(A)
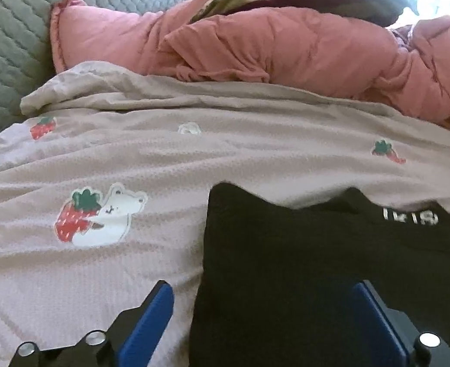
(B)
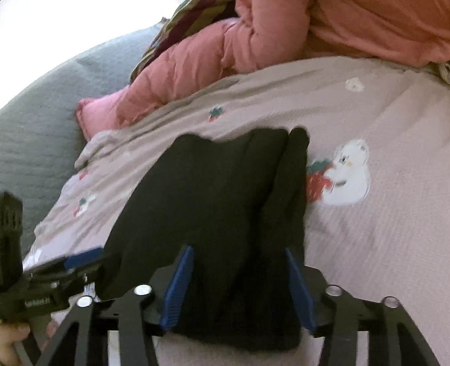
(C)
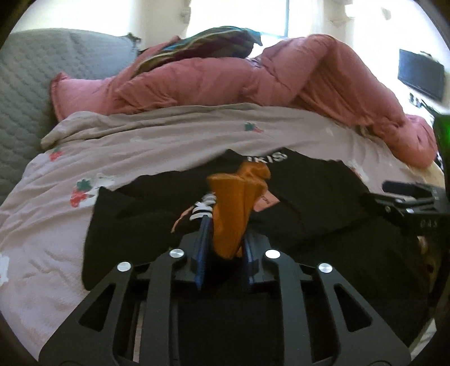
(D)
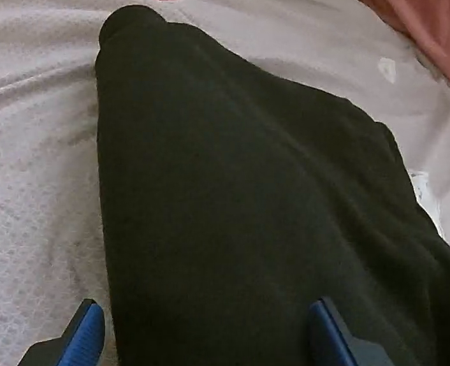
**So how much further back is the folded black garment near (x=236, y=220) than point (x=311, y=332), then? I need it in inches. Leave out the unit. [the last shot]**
1.0

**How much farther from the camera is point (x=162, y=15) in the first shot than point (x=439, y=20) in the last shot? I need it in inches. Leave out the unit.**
5.4

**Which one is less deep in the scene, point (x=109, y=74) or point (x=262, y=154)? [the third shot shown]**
point (x=262, y=154)

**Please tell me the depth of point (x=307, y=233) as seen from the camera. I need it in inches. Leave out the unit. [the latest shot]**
5.6

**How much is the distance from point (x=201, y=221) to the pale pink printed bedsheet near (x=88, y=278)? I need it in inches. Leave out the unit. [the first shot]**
4.5

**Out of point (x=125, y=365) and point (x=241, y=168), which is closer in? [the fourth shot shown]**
point (x=125, y=365)

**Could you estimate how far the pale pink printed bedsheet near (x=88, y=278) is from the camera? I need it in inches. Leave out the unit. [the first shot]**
7.4

